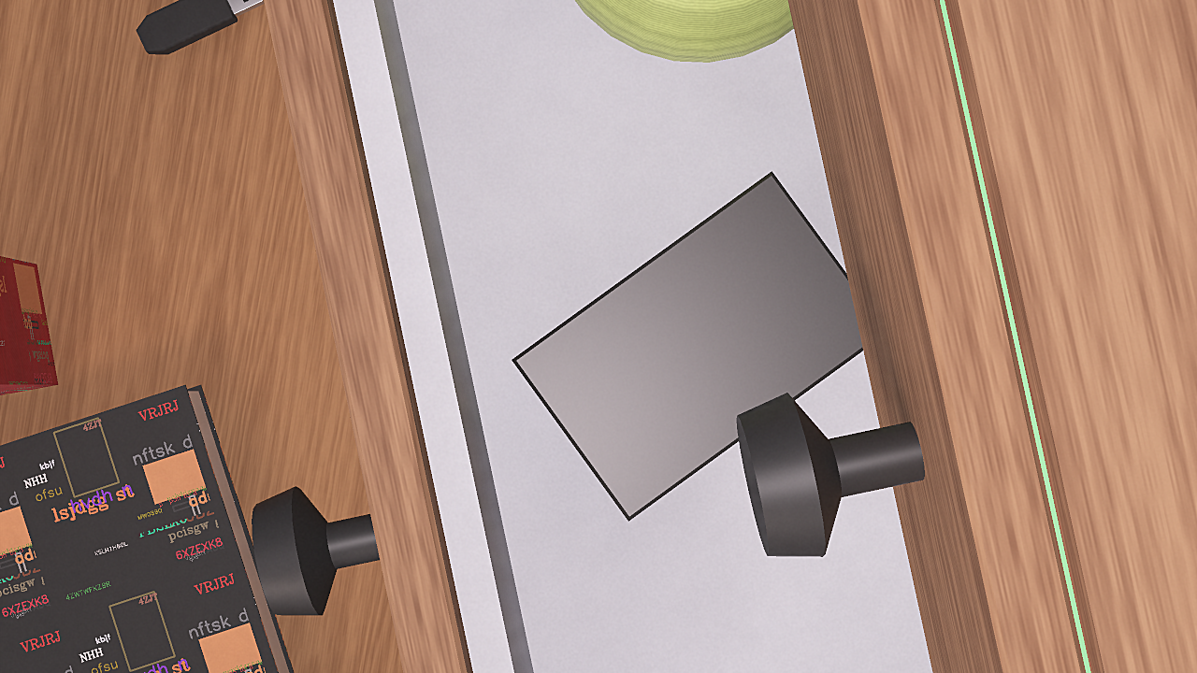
**Question:** What's farther from the viewpoint: point <200, 471> or the box seen at <696, 345>?
**Answer:** Point <200, 471>, by depth.

**Question:** distance point <317, 196> and point <96, 469>
**Answer:** Best guess: 326 mm.

**Question:** Which lies at the greater depth: point <854, 215> or point <1048, 247>?
**Answer:** Point <854, 215> is farther.

**Question:** From where this photo was taken, how far away is point <740, 601>?
**Answer:** It's about 407 mm away.

**Question:** Along the viewing direction, how far away is point <96, 469>?
**Answer:** It's roughly 634 mm from the lens.

**Question:** Depth reading at point <317, 196>?
**Answer:** 342 mm.

**Question:** quick q: point <687, 384> under 500 mm from the cam? Write 1 for yes and 0 for no.
**Answer:** 1

